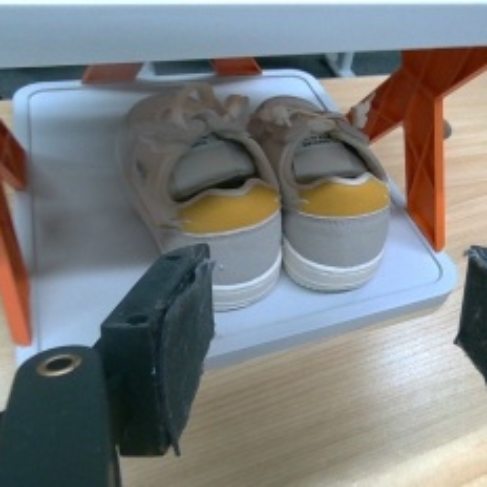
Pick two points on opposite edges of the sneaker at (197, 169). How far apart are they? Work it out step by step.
Real size: about 12.5 cm
Edge pixels: (172, 93), (242, 304)
Apparent size = sqrt((242 - 172)^2 + (304 - 93)^2) = 222 px
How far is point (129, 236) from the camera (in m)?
0.261
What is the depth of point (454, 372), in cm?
24.4
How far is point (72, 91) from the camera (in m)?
0.343
